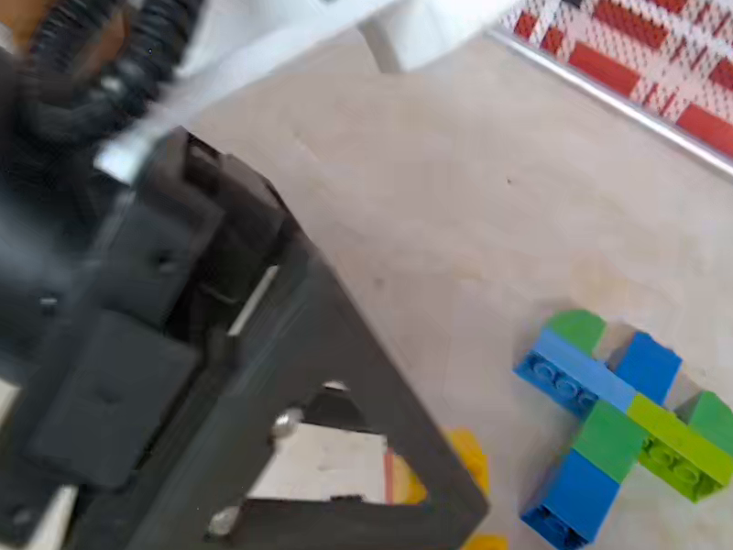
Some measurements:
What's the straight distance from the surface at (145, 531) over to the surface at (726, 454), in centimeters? I get 36.8 cm.
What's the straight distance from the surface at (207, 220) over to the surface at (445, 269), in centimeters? I get 37.3 cm.
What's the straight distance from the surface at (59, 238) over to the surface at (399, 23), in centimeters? I get 7.4 cm.
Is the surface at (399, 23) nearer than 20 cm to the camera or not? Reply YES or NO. YES
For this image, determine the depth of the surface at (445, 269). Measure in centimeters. Around 45.5 cm.
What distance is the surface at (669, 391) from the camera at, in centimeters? Roughly 38.9 cm from the viewpoint.
